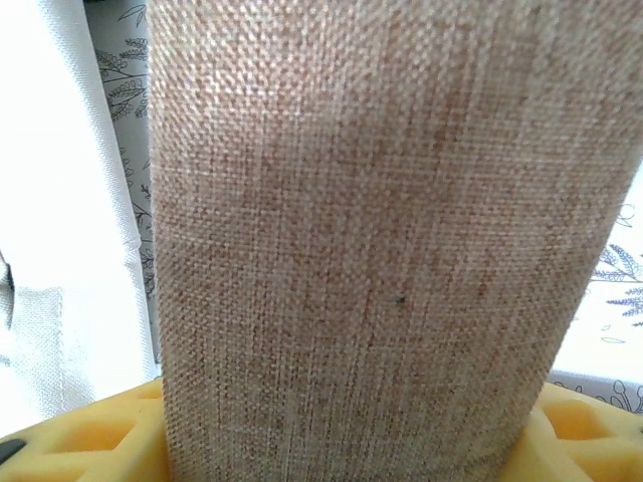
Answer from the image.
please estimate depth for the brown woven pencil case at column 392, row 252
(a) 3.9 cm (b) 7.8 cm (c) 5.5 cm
(c) 5.5 cm
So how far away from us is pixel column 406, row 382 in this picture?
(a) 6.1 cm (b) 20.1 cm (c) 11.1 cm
(a) 6.1 cm
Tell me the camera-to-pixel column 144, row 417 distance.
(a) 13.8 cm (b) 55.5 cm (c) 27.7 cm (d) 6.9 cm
(d) 6.9 cm
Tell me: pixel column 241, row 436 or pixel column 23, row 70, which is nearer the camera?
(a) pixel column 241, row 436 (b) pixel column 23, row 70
(a) pixel column 241, row 436
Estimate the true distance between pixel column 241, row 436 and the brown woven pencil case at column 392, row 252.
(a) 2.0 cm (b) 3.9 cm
(b) 3.9 cm
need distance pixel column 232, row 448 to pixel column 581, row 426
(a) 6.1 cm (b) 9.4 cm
(a) 6.1 cm
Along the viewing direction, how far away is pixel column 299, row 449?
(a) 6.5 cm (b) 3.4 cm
(a) 6.5 cm
